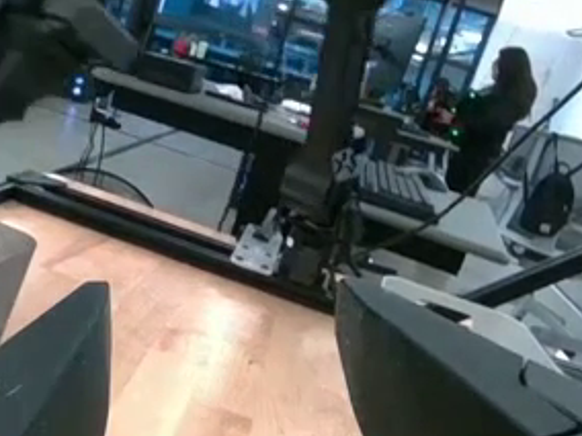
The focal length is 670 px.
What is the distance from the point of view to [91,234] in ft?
2.489

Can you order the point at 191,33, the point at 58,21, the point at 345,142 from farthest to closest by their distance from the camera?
the point at 191,33
the point at 345,142
the point at 58,21

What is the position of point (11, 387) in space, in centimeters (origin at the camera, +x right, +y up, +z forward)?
(-2.9, -1.8, 6.6)

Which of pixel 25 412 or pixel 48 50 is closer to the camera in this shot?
pixel 25 412

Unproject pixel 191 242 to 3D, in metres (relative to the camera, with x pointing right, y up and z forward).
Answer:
(-0.125, -0.030, 0.818)

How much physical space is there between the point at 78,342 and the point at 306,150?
0.675 m

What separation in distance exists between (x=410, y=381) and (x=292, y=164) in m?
0.679

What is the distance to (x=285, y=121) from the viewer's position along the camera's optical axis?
3.892ft

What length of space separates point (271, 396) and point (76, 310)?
0.477 meters

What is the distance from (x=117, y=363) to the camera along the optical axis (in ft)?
1.653

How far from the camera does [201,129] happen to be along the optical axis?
1.185 meters

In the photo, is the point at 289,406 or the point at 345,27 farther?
the point at 345,27

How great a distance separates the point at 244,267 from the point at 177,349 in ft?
0.741

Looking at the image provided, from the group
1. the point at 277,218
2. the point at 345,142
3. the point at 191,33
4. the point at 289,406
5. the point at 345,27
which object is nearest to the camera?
the point at 289,406

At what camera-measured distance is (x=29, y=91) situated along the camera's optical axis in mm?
406

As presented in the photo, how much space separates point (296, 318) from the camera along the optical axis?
0.727m

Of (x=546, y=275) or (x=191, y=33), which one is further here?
(x=191, y=33)

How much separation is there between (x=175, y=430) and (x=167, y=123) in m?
0.826

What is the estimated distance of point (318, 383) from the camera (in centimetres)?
60.0

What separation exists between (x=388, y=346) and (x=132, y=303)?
551mm

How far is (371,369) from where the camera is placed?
97 millimetres

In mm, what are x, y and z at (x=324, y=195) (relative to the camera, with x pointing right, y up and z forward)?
(33, 25, 747)

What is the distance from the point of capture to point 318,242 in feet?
2.585
